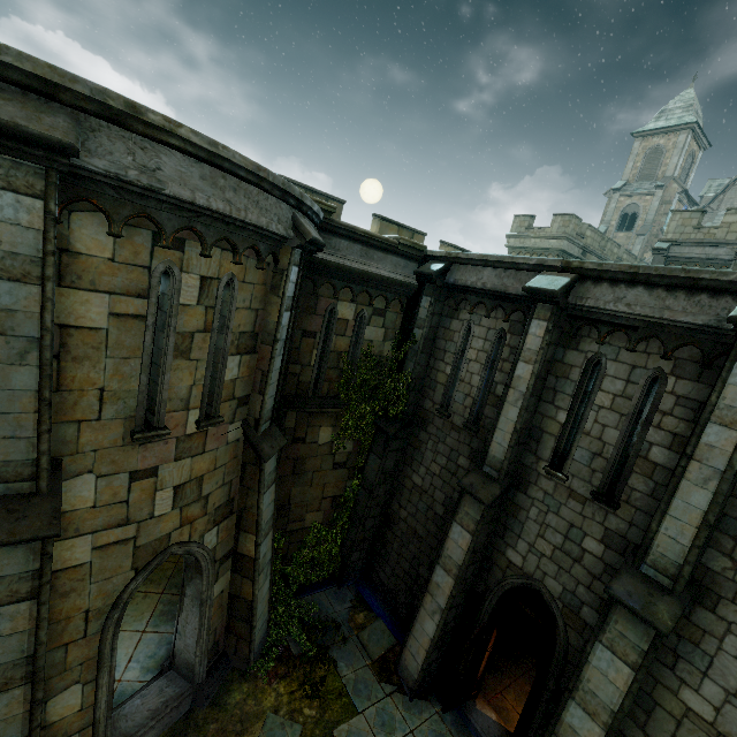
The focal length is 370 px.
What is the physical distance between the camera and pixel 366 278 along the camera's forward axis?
941 centimetres

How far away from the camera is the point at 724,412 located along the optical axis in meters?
5.30

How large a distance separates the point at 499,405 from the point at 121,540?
7391 millimetres

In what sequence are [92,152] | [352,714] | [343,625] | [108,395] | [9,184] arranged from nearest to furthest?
1. [9,184]
2. [92,152]
3. [108,395]
4. [352,714]
5. [343,625]

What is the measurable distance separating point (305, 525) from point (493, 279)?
8448 mm

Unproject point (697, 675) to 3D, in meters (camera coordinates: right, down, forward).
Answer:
(5.01, 4.68, 5.62)

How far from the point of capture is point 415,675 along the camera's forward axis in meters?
8.67

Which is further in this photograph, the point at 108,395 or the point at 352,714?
the point at 352,714

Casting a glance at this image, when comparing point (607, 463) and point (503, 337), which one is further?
point (503, 337)

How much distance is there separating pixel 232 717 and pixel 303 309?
29.4ft

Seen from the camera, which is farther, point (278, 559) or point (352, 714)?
point (278, 559)

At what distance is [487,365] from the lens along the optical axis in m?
9.07

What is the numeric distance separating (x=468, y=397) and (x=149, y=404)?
277 inches

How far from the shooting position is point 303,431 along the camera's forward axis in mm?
9977

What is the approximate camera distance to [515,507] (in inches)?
322

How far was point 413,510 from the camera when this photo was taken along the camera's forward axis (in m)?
10.5

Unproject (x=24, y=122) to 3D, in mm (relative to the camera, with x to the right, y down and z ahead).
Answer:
(-3187, -2279, 3416)

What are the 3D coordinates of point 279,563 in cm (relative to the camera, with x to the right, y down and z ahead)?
(-250, 546, 1031)

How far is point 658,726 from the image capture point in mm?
5883

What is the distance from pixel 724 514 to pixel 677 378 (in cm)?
212

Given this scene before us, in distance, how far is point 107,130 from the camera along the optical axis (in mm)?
4043

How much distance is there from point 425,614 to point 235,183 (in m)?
9.70

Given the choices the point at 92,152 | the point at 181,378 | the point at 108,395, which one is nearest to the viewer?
the point at 92,152
